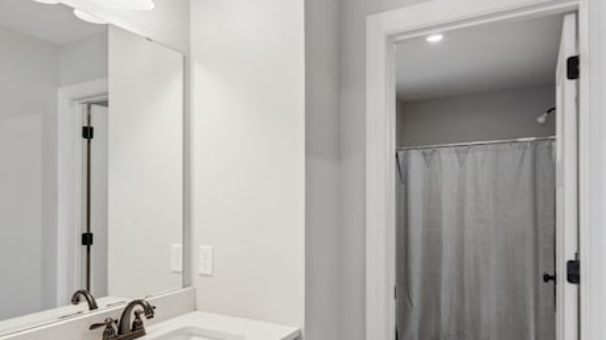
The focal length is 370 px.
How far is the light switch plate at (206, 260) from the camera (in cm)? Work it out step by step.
Edge pixels: (205, 245), (205, 276)
Real span ≈ 13.2 cm
Span in the image = 276 − 245 = 31 px
Depth = focal length × real span / span in the image = 370 × 13.2 / 31 = 157.5 cm
